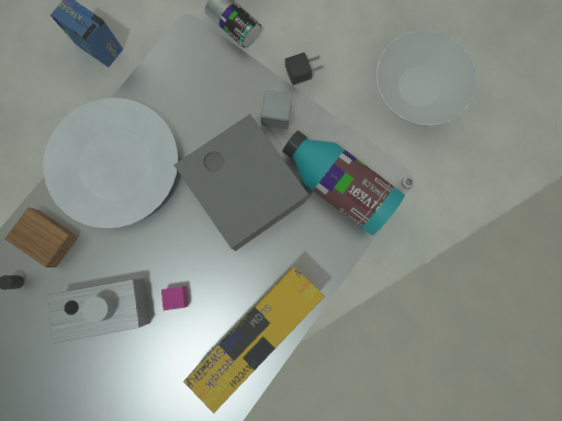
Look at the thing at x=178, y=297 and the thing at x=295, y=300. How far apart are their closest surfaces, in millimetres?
52
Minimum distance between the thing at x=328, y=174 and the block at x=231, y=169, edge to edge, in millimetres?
7
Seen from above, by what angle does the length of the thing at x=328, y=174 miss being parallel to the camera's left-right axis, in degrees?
38
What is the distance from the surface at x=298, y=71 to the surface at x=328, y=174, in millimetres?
135
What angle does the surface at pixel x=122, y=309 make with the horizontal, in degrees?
1
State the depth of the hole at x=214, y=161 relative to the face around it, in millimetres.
5
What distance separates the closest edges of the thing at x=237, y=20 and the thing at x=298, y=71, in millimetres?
48
